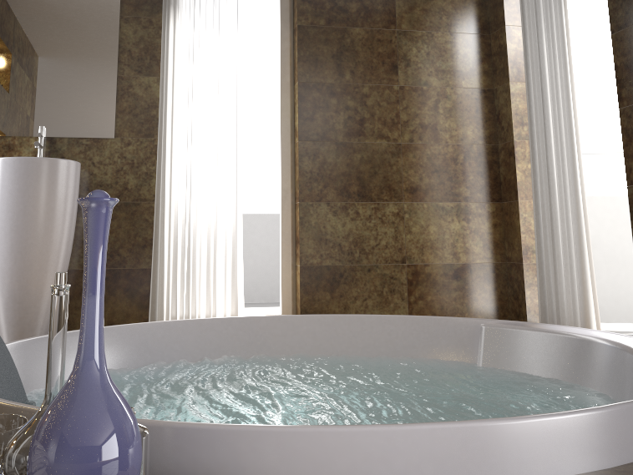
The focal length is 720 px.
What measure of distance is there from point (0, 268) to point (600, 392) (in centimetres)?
268

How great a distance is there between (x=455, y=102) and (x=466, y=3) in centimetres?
66

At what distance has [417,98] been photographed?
4.39 meters

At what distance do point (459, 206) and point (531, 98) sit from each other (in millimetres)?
798

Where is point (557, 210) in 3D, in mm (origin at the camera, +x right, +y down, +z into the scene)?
(1251, -145, 3833)

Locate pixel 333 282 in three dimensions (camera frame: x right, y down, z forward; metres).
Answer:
(0.10, 0.25, 4.25)

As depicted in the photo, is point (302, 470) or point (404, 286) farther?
point (404, 286)

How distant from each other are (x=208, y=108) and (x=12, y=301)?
1.43 m

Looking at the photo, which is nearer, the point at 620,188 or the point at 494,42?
the point at 620,188

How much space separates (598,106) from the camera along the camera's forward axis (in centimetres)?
421

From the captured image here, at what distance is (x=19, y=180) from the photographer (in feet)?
11.3

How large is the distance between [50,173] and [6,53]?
34.6 inches

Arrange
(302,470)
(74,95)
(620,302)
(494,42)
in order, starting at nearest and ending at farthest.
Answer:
(302,470) → (74,95) → (620,302) → (494,42)

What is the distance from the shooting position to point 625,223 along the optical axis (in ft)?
13.7

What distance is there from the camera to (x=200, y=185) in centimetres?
406

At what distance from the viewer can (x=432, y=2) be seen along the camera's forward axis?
4427 millimetres

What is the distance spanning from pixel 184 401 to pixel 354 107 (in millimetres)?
2734

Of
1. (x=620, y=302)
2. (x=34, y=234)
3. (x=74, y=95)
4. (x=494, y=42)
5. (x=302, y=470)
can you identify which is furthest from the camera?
(x=494, y=42)

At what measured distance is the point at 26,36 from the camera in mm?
3868

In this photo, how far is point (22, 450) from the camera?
1.02m

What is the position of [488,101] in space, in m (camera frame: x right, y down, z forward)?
(1.08, -0.85, 4.49)

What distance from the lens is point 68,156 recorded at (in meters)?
3.93

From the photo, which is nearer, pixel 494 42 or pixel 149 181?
pixel 149 181
